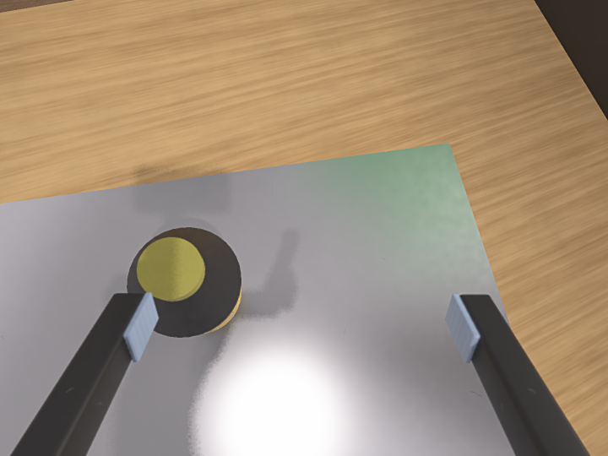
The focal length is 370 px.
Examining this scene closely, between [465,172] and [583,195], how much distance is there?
0.507 ft

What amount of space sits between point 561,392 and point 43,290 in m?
0.504

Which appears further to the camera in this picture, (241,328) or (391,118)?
(391,118)

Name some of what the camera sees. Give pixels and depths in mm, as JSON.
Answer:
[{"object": "bottle", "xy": [182, 277], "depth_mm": 174}]

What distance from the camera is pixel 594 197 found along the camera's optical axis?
1.450ft

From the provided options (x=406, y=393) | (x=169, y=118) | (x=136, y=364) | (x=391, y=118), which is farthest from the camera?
(x=391, y=118)

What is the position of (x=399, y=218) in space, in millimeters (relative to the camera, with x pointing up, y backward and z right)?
(10, -390, 101)

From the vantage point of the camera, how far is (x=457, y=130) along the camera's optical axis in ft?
1.421

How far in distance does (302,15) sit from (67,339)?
42.2 cm

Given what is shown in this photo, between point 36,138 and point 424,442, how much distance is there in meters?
0.463

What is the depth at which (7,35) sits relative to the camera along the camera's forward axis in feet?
1.214

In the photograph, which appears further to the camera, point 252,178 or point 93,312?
point 252,178

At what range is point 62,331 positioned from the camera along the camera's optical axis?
310 mm

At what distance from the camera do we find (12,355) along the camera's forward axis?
300 mm

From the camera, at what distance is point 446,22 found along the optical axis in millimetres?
474

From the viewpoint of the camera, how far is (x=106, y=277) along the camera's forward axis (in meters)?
0.327

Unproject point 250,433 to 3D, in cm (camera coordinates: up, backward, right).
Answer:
(-17.7, -31.4, -4.6)

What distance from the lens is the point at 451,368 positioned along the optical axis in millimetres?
358
